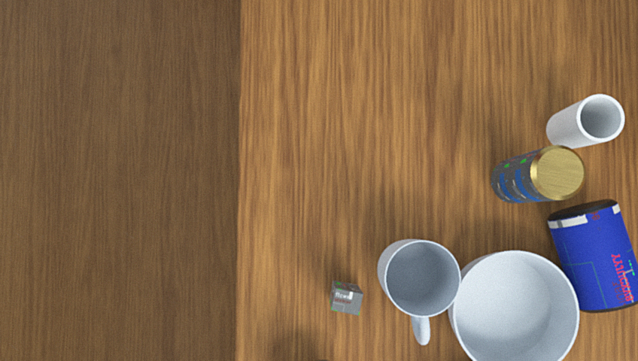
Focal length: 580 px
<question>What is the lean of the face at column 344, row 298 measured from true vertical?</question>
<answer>roughly 90 deg</answer>
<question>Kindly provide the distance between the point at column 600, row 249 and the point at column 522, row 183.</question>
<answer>roughly 0.116 metres</answer>
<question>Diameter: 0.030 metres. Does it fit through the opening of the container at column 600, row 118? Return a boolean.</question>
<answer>true</answer>
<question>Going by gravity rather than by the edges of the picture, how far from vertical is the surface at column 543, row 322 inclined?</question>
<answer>roughly 90 deg</answer>
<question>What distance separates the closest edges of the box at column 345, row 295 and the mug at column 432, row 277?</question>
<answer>roughly 0.023 metres</answer>
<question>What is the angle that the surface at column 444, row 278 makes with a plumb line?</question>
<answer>roughly 2 deg</answer>
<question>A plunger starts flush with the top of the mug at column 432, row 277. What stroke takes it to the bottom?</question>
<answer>roughly 0.094 metres</answer>
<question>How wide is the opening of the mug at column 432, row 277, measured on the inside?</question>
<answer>roughly 0.074 metres</answer>
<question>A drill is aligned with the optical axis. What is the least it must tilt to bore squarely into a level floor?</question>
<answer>roughly 4 deg</answer>
